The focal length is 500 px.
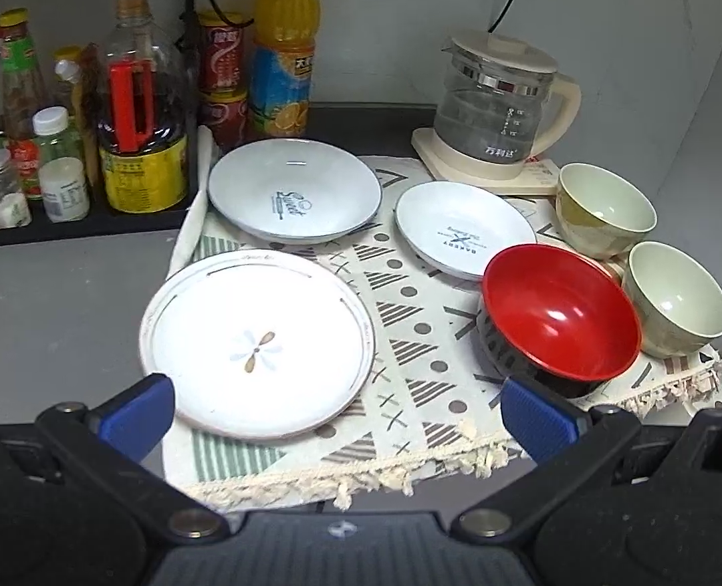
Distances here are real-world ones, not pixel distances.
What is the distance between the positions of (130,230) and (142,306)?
11.2cm

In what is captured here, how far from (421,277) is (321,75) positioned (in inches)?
13.72

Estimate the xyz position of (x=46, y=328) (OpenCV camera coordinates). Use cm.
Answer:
(-29.9, 3.9, 40.6)

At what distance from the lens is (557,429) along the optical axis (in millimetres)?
107

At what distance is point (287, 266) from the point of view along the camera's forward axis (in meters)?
0.474

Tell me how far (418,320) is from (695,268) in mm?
368

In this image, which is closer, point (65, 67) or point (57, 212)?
point (65, 67)

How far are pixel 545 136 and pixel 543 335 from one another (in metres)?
0.358

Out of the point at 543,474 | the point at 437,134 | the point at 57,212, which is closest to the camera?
the point at 543,474

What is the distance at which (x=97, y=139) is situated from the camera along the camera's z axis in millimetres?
453

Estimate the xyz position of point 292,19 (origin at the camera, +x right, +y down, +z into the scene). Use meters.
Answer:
(-0.078, -0.316, 0.511)

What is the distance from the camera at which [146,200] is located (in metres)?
0.488

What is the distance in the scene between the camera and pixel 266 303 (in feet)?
1.505

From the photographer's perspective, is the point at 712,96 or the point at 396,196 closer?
the point at 396,196

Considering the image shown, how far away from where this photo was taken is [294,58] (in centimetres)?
54.4

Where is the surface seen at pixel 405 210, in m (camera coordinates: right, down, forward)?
(0.052, -0.095, 0.571)

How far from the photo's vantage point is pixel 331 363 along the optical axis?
0.425 metres

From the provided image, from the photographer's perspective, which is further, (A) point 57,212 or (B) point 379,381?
(A) point 57,212

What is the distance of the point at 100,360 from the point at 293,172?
334 mm

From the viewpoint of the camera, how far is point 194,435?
360mm

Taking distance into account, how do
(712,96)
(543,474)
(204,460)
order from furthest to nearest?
(712,96) > (204,460) > (543,474)

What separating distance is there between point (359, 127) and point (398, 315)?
343 mm

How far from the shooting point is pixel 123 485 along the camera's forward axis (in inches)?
2.65
